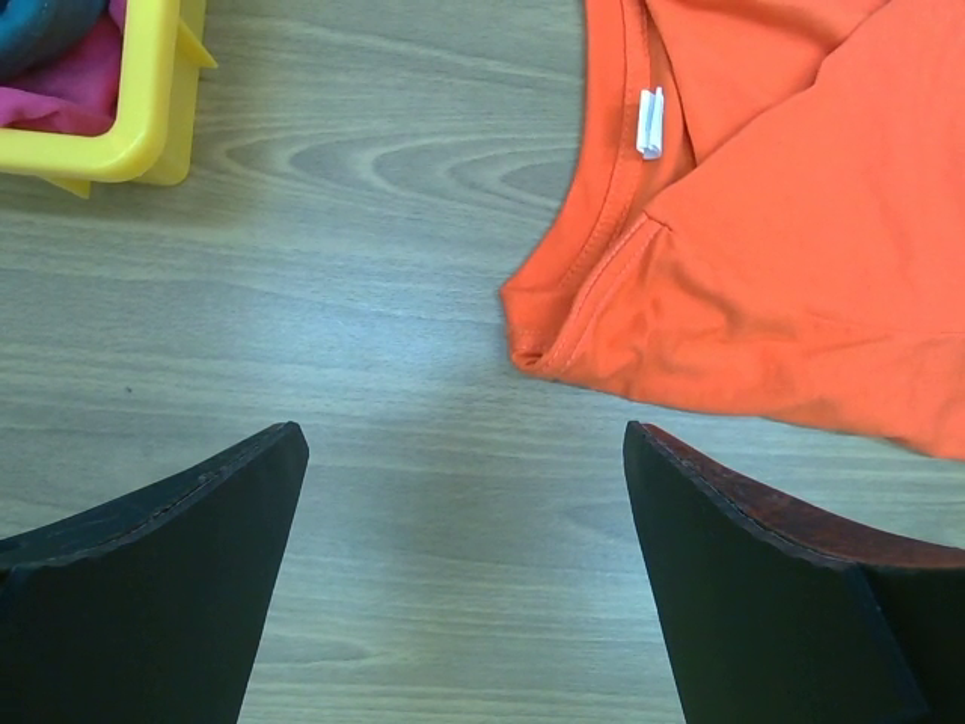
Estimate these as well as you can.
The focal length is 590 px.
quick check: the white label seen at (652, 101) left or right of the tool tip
Right.

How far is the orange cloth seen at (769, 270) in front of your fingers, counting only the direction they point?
About 4.2 in.

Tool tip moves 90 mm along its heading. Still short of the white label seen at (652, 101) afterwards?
Yep.

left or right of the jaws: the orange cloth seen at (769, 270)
Right.

